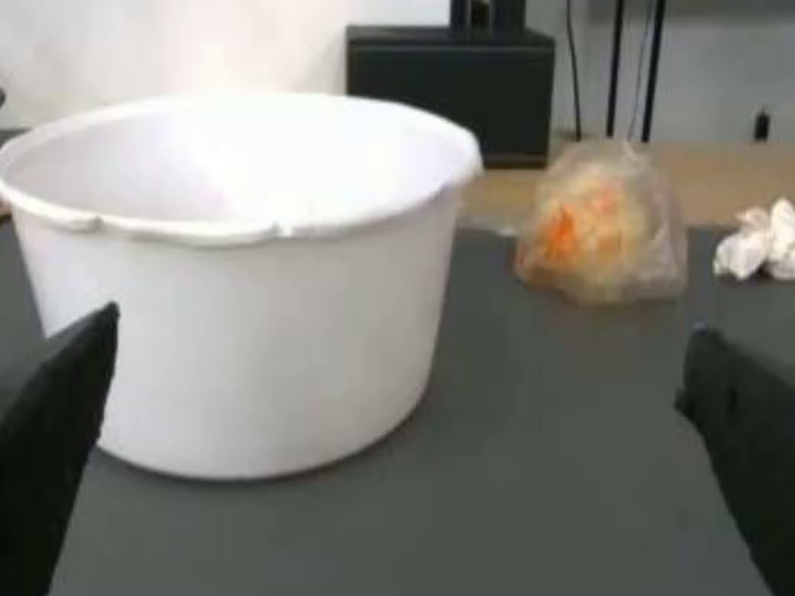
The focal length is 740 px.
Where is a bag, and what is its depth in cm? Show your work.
Pixel: (604, 240)
Opposite edges: (526, 223), (681, 223)
Size in pixels = 681 − 526 = 155 px
True size ≈ 9.1 cm
Depth = focal length × true size / size in pixels = 740 × 9.1 / 155 = 43.4 cm
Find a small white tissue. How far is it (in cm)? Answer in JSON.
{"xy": [772, 240], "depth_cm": 48.0}
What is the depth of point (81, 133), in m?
0.400
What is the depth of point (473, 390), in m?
0.374
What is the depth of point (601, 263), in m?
0.440
